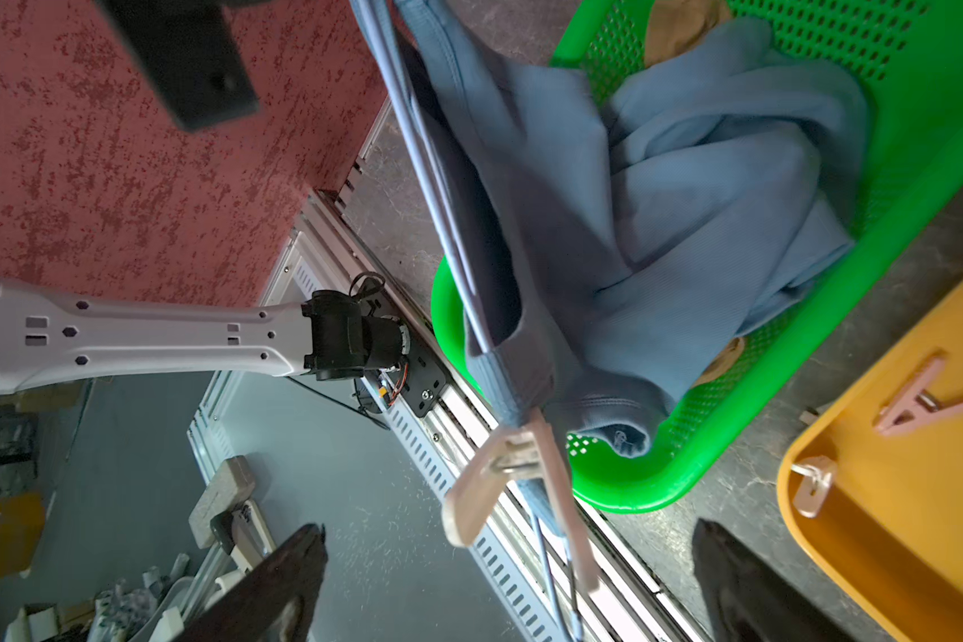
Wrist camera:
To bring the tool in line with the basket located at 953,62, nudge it right.
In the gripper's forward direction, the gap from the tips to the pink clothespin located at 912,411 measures 147 millimeters.
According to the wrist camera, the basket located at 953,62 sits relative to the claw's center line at 120 millimeters up.
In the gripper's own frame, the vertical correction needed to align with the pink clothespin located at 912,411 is 72 millimeters down.
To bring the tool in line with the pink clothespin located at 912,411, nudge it right.
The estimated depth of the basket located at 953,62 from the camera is 222 millimeters.
